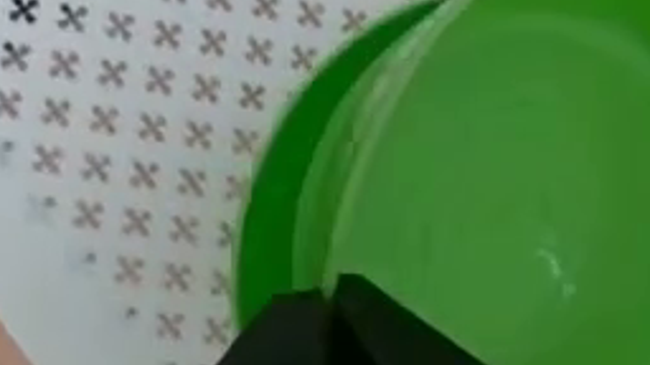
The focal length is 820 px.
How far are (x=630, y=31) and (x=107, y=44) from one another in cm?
11.2

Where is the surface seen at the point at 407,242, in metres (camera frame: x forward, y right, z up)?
(0.153, 0.015, -0.011)

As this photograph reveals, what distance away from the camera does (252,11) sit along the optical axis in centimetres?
19.7

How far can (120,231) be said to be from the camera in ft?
0.615

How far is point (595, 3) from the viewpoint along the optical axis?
0.153 meters

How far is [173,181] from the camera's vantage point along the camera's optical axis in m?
0.191

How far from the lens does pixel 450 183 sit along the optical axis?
154 millimetres

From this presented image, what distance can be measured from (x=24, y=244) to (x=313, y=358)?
0.401ft

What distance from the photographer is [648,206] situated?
17.1 cm

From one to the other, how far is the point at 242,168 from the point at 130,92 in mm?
32

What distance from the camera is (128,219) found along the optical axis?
0.617 feet

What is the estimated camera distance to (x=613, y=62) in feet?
0.528

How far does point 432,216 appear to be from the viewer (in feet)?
0.506

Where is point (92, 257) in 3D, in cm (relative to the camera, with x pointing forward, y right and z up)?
(18.6, -5.4, -1.7)

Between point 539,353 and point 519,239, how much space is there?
2.4cm

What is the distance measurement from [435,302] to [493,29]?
0.051 m

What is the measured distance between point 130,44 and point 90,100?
0.016 m

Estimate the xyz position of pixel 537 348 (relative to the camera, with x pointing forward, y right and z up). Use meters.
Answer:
(0.166, 0.041, -0.032)
